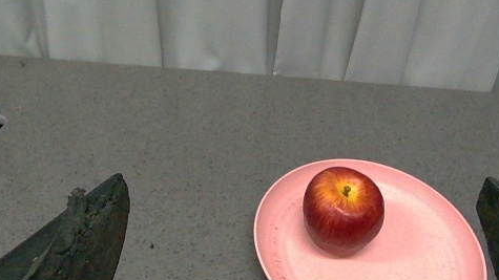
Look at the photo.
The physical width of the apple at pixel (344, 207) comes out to 7.9 cm.
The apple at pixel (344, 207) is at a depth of 38.9 cm.
